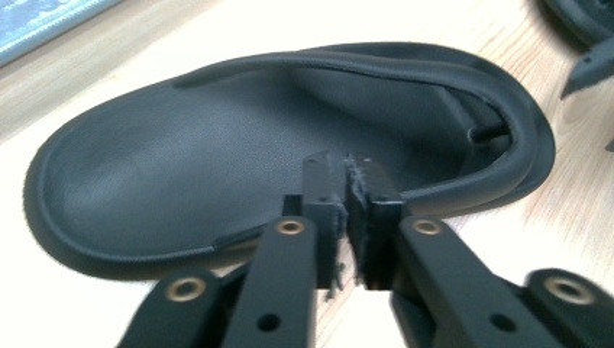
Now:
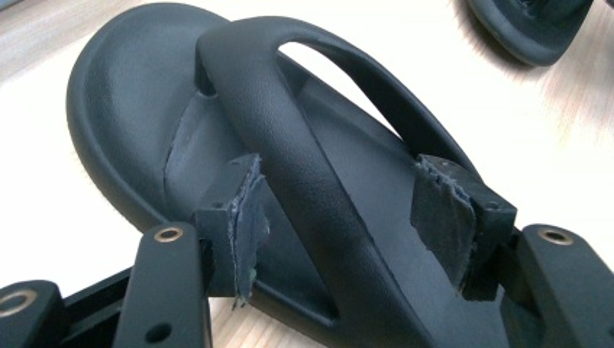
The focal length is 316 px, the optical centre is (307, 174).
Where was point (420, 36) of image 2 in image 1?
[489, 24]
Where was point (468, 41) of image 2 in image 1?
[534, 30]
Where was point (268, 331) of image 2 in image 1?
hidden
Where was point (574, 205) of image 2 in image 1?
out of view
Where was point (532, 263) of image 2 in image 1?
on the gripper
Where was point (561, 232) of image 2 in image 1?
on the gripper
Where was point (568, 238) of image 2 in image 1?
on the gripper
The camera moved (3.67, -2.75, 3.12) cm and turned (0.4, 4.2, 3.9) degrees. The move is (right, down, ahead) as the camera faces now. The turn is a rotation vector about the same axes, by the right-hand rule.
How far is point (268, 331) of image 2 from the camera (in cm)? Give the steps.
In image 1: hidden, so can't triangulate
Depth by eye ≈ 14.1 cm
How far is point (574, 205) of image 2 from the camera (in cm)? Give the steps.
In image 1: out of view, so can't triangulate
Depth by eye ≈ 21.9 cm
